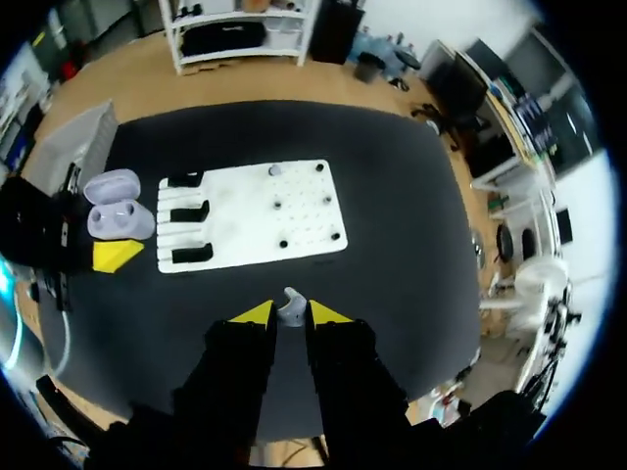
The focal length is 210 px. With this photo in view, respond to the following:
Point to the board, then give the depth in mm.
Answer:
[244,208], 308 mm

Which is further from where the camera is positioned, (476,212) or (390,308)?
(476,212)

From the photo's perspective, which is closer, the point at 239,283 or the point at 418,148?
the point at 239,283

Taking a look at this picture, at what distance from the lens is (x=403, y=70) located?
1539mm

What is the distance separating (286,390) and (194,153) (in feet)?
1.417

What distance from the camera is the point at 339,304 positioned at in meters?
0.301

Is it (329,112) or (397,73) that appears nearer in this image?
(329,112)

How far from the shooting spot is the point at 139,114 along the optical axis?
3.721ft

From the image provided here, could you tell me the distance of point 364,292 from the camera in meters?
0.312

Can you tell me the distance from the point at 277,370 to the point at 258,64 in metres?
2.114

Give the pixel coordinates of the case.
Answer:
(120,206)

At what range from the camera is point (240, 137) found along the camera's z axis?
0.346m

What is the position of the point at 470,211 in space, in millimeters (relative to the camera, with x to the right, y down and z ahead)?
(1559, -159, 1410)

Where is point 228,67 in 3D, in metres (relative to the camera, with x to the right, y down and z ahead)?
(-0.642, -1.469, 1.380)

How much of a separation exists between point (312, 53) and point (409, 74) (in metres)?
1.337

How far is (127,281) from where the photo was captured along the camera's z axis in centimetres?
25.0

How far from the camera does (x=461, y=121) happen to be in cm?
113.1

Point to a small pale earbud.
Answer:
(291, 305)

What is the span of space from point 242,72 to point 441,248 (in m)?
1.893

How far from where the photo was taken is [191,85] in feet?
4.173
